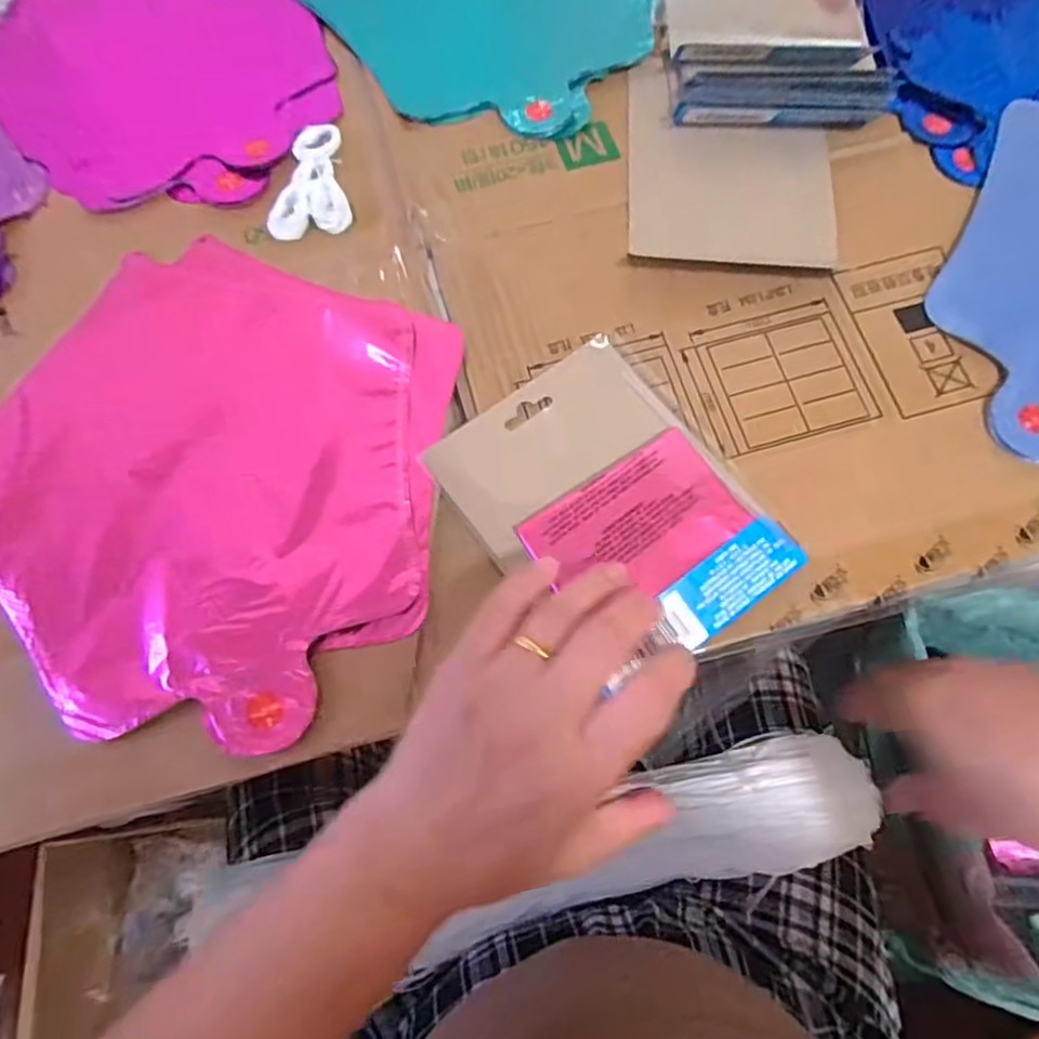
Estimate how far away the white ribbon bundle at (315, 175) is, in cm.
39.4
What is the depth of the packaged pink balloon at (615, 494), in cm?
32.6
